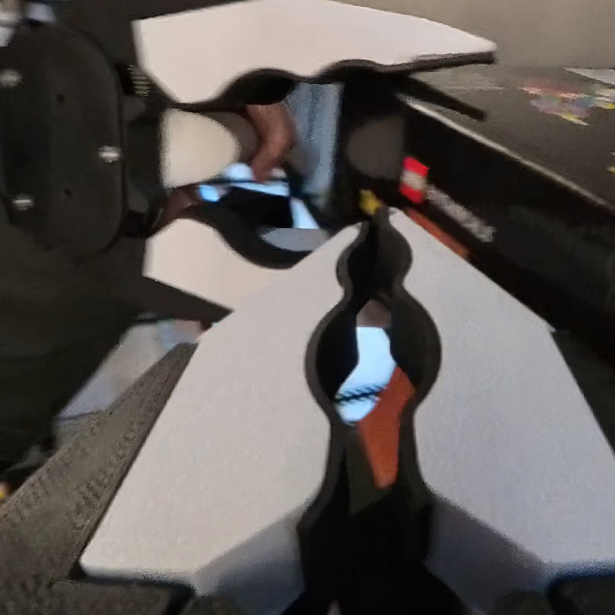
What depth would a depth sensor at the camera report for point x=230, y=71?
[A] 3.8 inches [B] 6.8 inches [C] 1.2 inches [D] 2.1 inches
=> B
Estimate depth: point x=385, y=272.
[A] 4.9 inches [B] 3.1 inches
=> A
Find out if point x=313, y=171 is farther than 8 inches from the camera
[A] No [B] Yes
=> B
